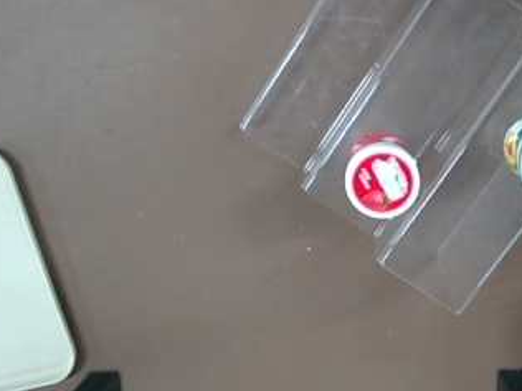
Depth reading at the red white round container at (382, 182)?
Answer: 42.2 centimeters
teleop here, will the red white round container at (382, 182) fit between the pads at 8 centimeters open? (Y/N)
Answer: Y
